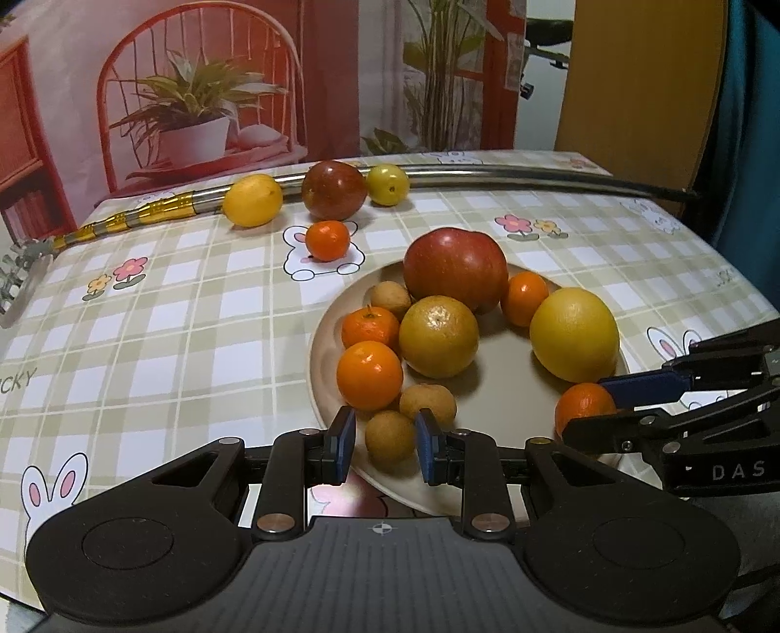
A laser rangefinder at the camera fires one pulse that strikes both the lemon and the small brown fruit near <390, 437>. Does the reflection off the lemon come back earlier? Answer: no
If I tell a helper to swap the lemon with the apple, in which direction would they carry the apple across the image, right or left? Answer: left
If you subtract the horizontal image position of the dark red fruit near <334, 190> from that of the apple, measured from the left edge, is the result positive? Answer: yes
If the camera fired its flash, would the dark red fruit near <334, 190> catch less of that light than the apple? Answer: yes
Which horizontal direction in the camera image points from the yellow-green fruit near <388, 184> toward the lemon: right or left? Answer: left
